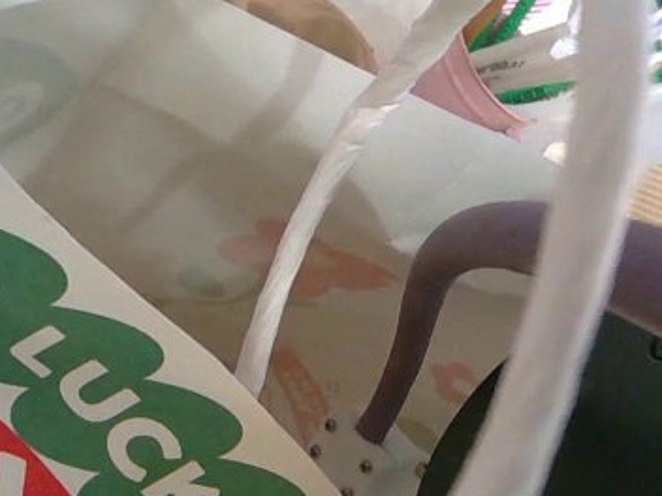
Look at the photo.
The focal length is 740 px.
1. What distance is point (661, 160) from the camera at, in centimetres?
85.6 cm.
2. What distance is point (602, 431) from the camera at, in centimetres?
8.9 cm.
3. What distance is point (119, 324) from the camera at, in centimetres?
10.8 cm.
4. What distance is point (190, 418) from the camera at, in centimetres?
10.4 cm.
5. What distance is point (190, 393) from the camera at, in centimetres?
10.4 cm.
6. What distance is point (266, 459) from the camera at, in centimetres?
10.0 cm.
